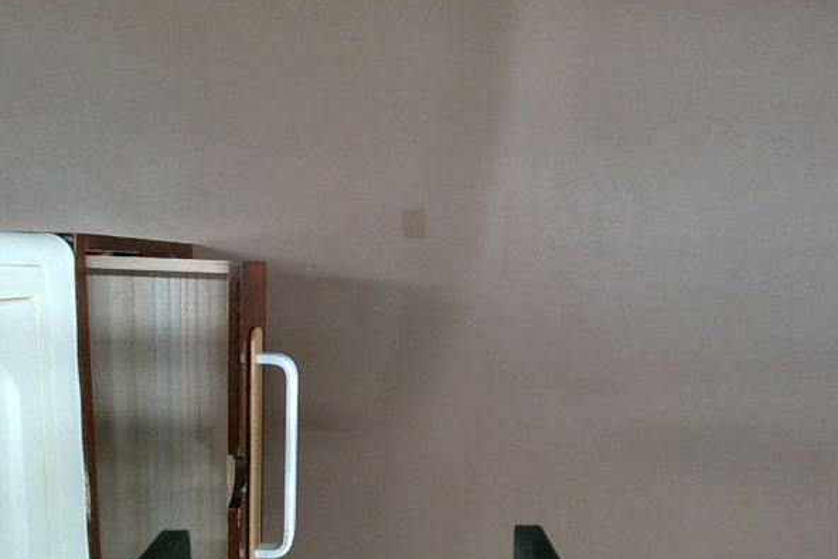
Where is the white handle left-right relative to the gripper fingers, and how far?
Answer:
8.6 cm to the left.
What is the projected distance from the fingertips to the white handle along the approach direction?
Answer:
25.9 cm.
